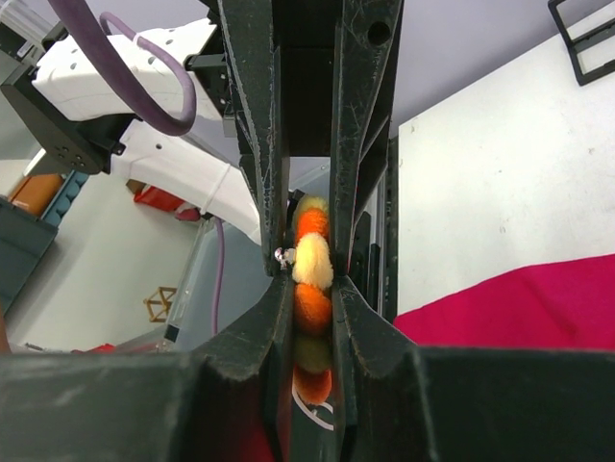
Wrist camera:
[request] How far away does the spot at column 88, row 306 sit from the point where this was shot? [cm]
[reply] 223.9cm.
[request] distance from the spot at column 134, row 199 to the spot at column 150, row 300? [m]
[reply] 0.677m.
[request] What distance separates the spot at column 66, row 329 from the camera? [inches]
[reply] 83.8in.
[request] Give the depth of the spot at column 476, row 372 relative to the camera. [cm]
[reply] 3.2cm.
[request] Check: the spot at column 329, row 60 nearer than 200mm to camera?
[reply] Yes.
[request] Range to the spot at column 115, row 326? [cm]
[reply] 228.5cm.
